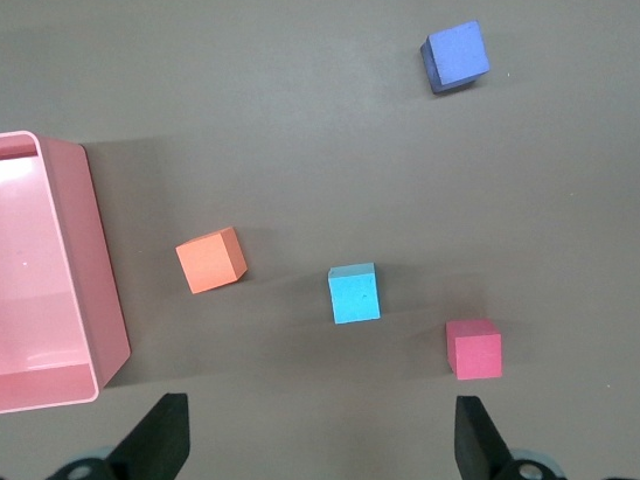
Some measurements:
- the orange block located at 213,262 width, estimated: 7 cm
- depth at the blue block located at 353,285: 56 cm
